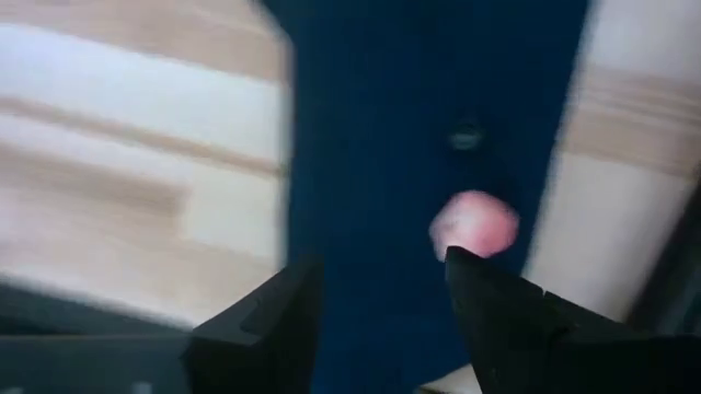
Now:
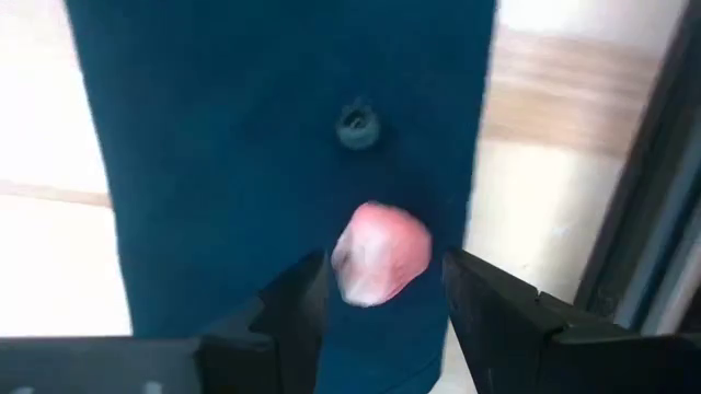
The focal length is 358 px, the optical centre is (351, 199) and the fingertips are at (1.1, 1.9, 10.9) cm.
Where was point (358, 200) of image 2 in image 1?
[460, 190]
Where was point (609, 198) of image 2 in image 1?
[671, 211]
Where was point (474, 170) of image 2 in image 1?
[553, 175]
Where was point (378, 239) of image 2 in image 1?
[473, 216]
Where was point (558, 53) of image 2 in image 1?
[638, 88]
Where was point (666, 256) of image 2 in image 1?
out of view
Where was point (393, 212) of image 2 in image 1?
[488, 200]
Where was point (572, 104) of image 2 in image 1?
[648, 130]
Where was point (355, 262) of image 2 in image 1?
[454, 231]
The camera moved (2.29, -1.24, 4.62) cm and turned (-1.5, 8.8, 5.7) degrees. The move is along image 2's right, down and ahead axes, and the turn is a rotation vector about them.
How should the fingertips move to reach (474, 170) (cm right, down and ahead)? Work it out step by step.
In image 1: (553, 175)
Lens distortion: small
With the camera's turn undone = (553, 175) rotated by (1.5, -8.8, -5.7) degrees = (483, 152)
Parallax in y = 152 − 170 = -18 px
Pixels from centre = 152 − 199 = -47 px
Depth = (focal length × move down − pixels from centre × move ahead) ÷ parallax = (358 × (-1.24) − (-47) × 4.62) ÷ (-18) = (-443.92 − (-217.14)) ÷ (-18) = -226.78 ÷ (-18) = 12.6 cm
Right of the camera = (x − centre x) × depth ÷ focal length = (474 − 351) × 12.6 ÷ 358 = 4.3 cm
Down from the camera = (y − centre y) × depth ÷ focal length = (170 − 199) × 12.6 ÷ 358 = -1.0 cm
From the fingertips = (right, down, depth) − fingertips = (4.3, -1.0, 12.6) − (1.1, 1.9, 10.9) = (3.2, -2.9, 1.7) cm
Between the fingers? no
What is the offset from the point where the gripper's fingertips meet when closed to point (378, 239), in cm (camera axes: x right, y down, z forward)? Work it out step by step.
In image 1: (473, 216)
Lens distortion: small
With the camera's turn undone = (473, 216) rotated by (1.5, -8.8, -5.7) degrees = (415, 197)
Parallax in y = 197 − 239 = -42 px
Pixels from centre = 197 − 199 = -2 px
Depth = (focal length × move down − pixels from centre × move ahead) ÷ parallax = (358 × (-1.24) − (-2) × 4.62) ÷ (-42) = (-443.92 − (-9.24)) ÷ (-42) = -434.68 ÷ (-42) = 10.3 cm
Right of the camera = (x − centre x) × depth ÷ focal length = (378 − 351) × 10.3 ÷ 358 = 0.8 cm
Down from the camera = (y − centre y) × depth ÷ focal length = (239 − 199) × 10.3 ÷ 358 = 1.2 cm
From the fingertips = (right, down, depth) − fingertips = (0.8, 1.2, 10.3) − (1.1, 1.9, 10.9) = (-0.3, -0.7, -0.6) cm
Between the fingers? yes
